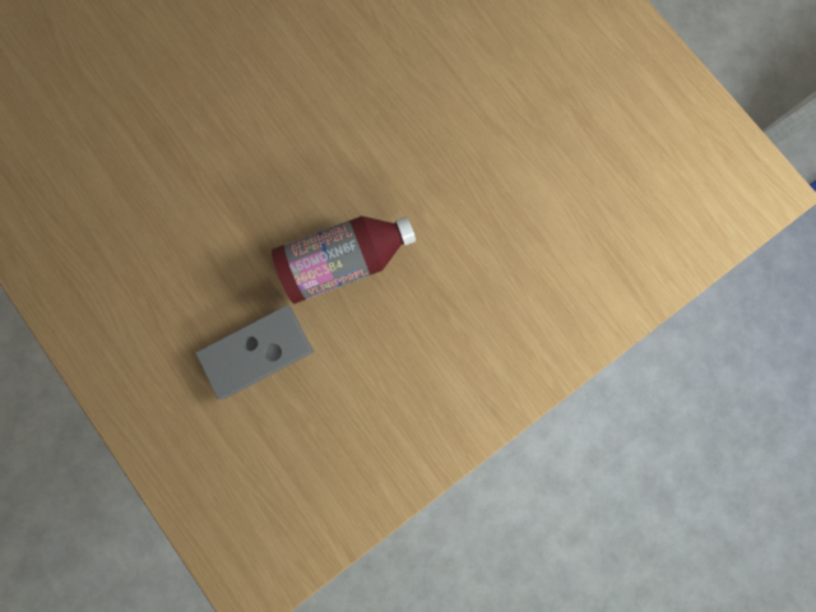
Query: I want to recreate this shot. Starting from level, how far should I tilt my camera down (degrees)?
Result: 83 deg
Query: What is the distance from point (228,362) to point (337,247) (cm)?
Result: 17.6 centimeters
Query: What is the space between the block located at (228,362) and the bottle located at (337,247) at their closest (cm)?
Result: 0.8 centimeters
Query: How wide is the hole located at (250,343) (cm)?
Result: 1.7 centimeters
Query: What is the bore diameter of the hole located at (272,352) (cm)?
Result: 2.0 centimeters
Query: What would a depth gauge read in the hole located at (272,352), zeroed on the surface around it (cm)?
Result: 0.7 centimeters
